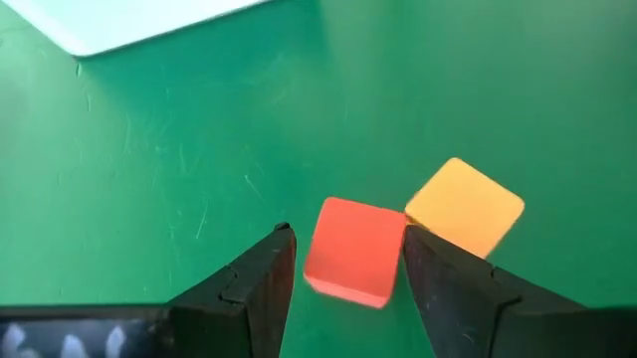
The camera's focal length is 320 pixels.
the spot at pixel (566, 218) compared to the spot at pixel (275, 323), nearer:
the spot at pixel (275, 323)
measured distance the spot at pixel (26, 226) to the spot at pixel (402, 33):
21.5 centimetres
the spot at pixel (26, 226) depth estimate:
15.2 centimetres
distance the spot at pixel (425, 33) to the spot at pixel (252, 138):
11.1 centimetres
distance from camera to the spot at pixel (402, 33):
17.8 centimetres
